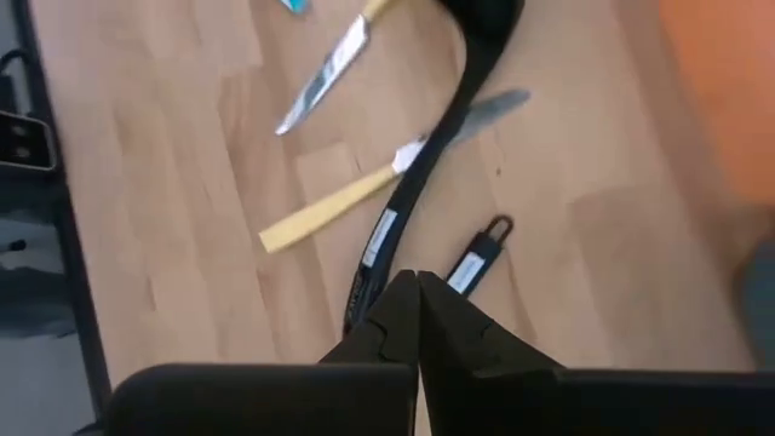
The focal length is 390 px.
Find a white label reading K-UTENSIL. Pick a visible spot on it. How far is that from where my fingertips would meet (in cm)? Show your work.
Where the fingertips would meet: at (421, 287), depth ≈ 10.9 cm
White label reading K-UTENSIL: at (389, 216), depth ≈ 26.0 cm
Forward = object depth − fingertip depth = 26.0 − 10.9 = 15.1 cm
Right of the fingertips ≈ -0.7 cm
Down from the fingertips ≈ -2.1 cm
Distance = √(forward² + right² + down²) = √(15.1² + (-0.7)² + (-2.1)²) = 15.3 cm
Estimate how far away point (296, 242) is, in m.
0.296
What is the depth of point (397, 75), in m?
0.286
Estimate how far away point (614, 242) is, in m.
0.260
